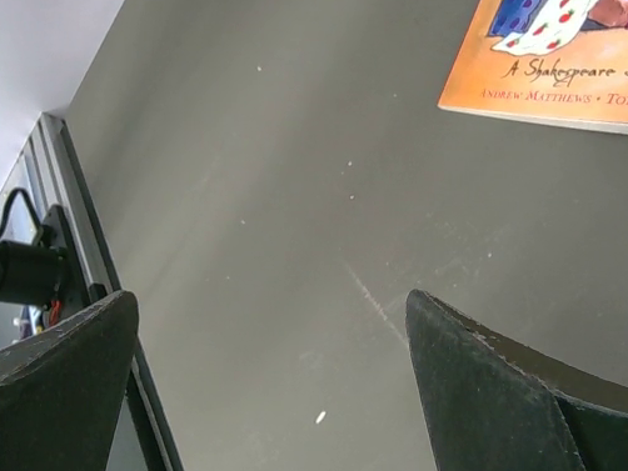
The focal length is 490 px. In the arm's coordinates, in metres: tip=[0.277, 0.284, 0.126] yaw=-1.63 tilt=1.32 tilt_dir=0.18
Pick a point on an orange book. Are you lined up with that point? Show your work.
Orange book: at (574, 38)
Where the gripper would land if lowered vertically: (436, 342)
Error right in the picture ~ 0.084 m
Error up in the picture ~ 0.118 m
Picture right, in the arm's axes = (cos(yaw), sin(yaw)) = (cos(-1.63), sin(-1.63)) = (-0.059, -0.998)
Picture up, in the arm's axes = (-sin(yaw), cos(yaw)) = (0.998, -0.059)
Move = error right * picture right + error up * picture up = 0.084 * (-0.059, -0.998) + 0.118 * (0.998, -0.059) = (0.113, -0.091) m
Target = tip + move = (0.277, 0.284) + (0.113, -0.091) = (0.390, 0.193) m
Distance to move = sqrt(0.113**2 + (-0.091)**2) = 0.145 m
Lined up (within 0.02 m)? 0.145 >= 0.02, so no
